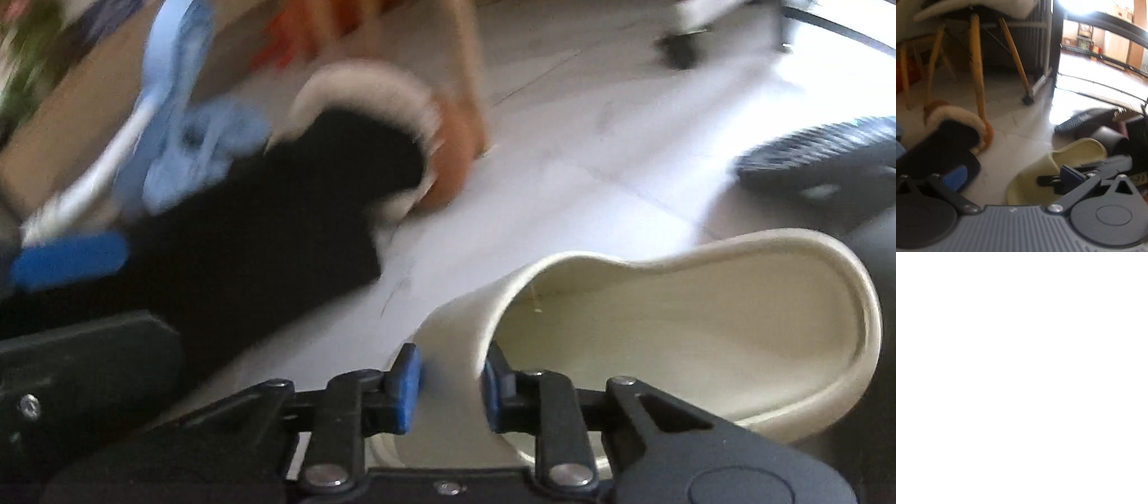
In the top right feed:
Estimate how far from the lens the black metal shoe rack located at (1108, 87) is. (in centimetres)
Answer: Approx. 84.3 cm.
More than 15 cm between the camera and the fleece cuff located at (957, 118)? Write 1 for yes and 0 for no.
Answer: 1
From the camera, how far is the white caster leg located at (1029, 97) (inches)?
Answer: Approx. 23.6 in.
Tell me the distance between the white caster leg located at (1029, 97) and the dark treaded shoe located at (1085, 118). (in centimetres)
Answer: Approx. 25.3 cm.
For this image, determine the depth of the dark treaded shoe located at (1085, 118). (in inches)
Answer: Approx. 17.9 in.
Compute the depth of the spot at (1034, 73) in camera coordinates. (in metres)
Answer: Approx. 0.828 m.
